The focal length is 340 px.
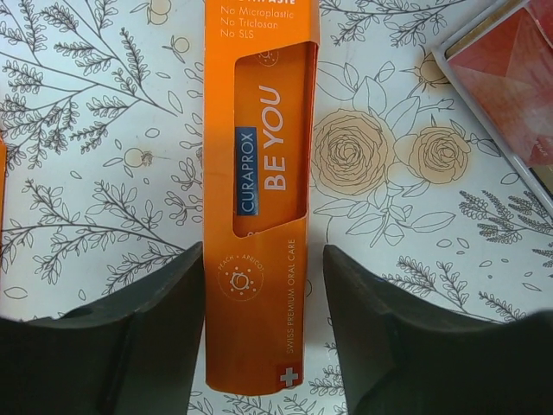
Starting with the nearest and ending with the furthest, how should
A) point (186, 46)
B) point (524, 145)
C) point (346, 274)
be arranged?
point (346, 274)
point (524, 145)
point (186, 46)

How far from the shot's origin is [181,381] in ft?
0.34

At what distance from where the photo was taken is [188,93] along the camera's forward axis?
0.499 feet

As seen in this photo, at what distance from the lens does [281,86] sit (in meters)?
0.13

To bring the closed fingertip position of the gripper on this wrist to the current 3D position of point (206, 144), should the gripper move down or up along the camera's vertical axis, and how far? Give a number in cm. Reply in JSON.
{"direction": "up", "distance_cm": 4.0}

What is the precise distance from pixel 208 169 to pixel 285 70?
0.05 meters

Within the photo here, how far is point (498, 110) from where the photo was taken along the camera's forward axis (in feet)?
0.42

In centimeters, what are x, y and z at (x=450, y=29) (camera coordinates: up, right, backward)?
(8.1, 8.1, -15.0)

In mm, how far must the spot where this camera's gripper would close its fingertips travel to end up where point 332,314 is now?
39

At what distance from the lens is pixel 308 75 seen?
128 millimetres

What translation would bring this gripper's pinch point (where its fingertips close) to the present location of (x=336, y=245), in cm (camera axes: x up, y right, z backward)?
(0.2, 3.1, -0.3)

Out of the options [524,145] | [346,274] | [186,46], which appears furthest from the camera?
[186,46]

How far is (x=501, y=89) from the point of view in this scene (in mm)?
121

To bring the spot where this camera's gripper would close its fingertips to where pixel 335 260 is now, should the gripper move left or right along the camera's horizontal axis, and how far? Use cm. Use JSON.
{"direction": "right", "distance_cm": 2.6}

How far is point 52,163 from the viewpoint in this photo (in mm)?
152

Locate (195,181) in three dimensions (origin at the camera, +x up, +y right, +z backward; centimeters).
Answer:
(1.3, -3.3, -15.2)

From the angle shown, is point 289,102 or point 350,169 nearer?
point 289,102

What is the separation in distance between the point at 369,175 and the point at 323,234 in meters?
0.03

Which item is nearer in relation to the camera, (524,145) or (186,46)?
(524,145)

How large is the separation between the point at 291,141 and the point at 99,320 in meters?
0.09

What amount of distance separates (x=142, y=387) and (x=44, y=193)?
0.12m

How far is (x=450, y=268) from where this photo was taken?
153 millimetres

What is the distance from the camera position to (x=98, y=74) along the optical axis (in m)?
0.15

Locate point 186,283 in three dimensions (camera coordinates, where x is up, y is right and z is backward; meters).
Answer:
(-0.023, -0.027, -0.108)

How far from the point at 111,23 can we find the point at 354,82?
0.11 meters

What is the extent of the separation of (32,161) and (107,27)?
7.0cm

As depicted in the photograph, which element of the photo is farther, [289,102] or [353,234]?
[353,234]
